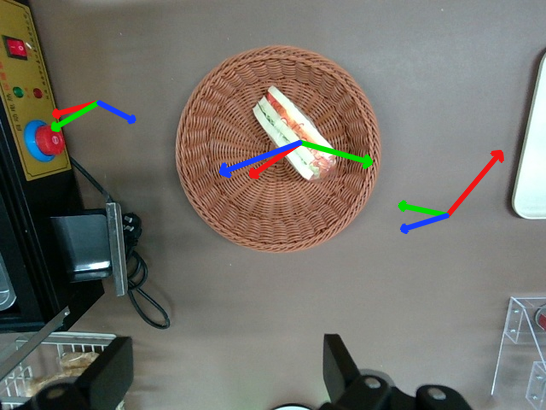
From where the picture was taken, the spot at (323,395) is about 66.8 centimeters away.
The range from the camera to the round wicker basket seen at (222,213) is 52.2 centimeters.
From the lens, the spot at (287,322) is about 62.0 centimeters away.
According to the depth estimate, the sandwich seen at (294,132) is 42.3 centimeters from the camera.
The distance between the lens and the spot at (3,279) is 49.6 centimeters.
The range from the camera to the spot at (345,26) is 47.0 centimeters.
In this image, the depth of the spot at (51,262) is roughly 47.1 centimeters.
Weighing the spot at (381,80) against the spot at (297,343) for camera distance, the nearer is the spot at (381,80).
